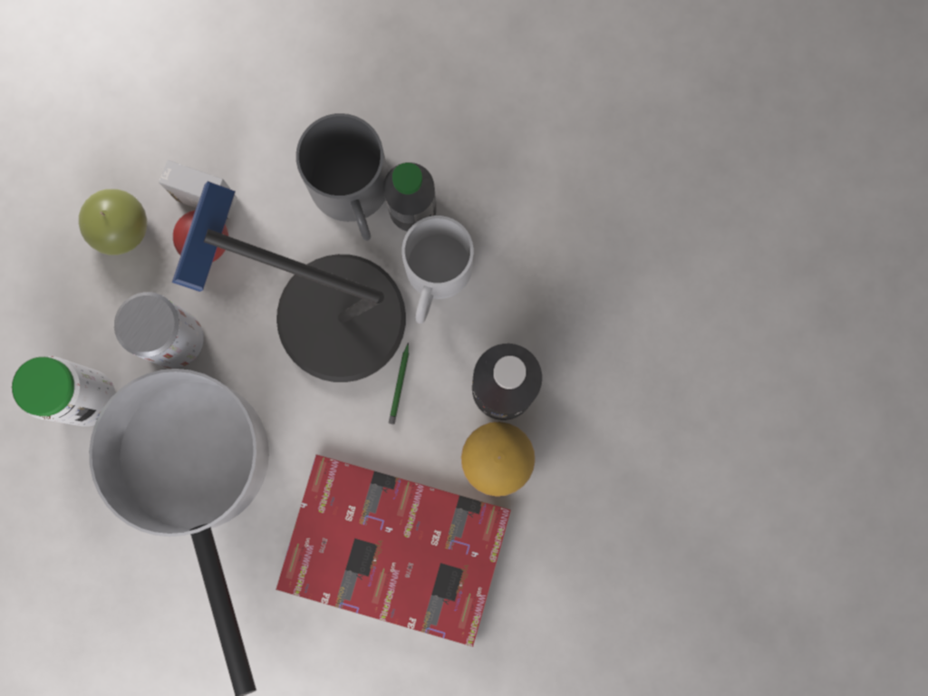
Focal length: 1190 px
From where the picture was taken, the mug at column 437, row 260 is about one hundred thirty-two centimetres away.
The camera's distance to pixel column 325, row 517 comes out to one hundred twenty-seven centimetres.
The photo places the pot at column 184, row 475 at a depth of one hundred thirty centimetres.
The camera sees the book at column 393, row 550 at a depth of one hundred twenty-seven centimetres.
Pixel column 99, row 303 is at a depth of one hundred thirty-two centimetres.
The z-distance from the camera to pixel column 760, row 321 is one hundred thirty-two centimetres.
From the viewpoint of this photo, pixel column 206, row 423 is one hundred thirty centimetres away.
